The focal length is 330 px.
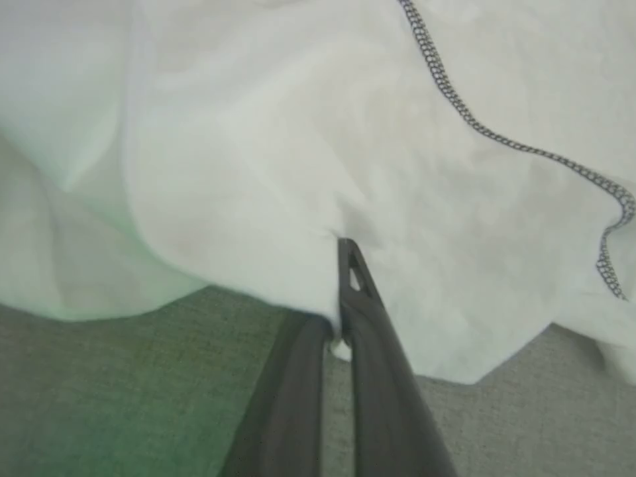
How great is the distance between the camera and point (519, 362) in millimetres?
122

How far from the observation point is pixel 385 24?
14.2 cm

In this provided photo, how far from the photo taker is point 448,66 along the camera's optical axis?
0.149m

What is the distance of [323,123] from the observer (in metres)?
0.127

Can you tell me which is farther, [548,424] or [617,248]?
[617,248]

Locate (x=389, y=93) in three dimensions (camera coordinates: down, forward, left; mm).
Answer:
(-63, 138, -31)

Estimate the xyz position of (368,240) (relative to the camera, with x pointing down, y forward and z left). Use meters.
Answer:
(0.001, 0.118, -0.018)

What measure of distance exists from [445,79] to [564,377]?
138 mm

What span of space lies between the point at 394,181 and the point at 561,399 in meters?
0.108

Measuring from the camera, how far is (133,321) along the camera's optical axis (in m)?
0.096

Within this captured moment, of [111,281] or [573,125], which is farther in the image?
[573,125]

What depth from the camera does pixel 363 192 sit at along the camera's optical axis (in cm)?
12.4

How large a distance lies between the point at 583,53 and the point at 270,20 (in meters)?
0.184

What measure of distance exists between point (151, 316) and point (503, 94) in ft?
0.590

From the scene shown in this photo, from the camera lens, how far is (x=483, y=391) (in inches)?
4.55

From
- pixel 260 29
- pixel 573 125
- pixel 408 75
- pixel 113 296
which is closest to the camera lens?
pixel 113 296

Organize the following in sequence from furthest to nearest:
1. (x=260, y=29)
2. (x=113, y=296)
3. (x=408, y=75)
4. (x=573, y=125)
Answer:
(x=573, y=125) → (x=408, y=75) → (x=260, y=29) → (x=113, y=296)

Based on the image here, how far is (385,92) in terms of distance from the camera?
13.7 cm

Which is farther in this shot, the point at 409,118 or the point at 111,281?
the point at 409,118

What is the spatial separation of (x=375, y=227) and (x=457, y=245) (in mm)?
33

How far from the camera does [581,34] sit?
178 millimetres

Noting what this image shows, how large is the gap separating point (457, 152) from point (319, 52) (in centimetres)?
7.0

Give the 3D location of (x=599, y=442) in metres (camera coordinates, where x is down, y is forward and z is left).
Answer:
(0.083, 0.125, -0.113)
